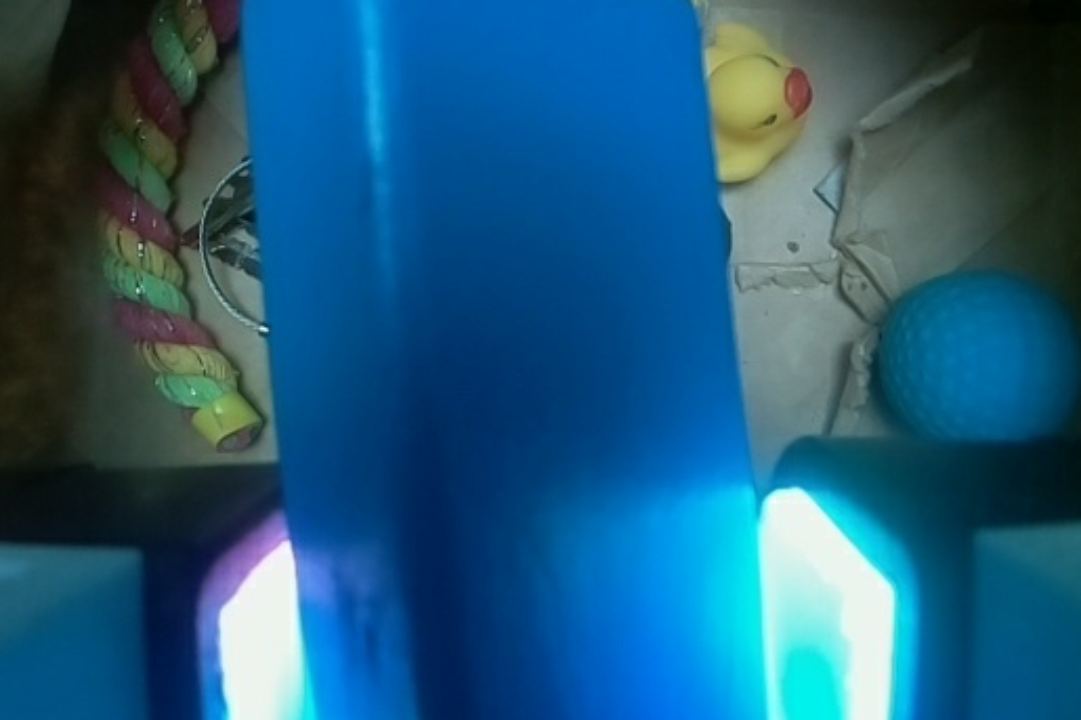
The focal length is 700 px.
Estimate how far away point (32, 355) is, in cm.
16.6
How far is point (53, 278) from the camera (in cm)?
17.2
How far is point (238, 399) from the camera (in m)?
0.164
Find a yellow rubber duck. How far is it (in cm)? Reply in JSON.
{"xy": [750, 103], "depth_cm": 14.1}
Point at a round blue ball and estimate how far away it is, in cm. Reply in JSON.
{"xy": [981, 355], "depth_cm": 13.6}
